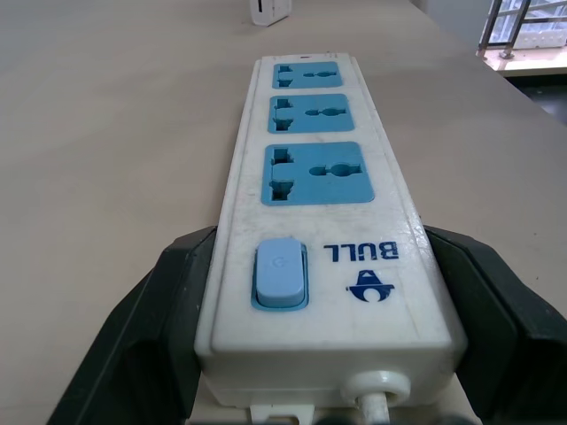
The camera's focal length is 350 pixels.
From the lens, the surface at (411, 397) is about 8.2cm away.
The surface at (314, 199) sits 9.9cm from the camera.
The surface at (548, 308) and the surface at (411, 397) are 3.8cm apart.
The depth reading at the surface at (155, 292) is 6.6cm.
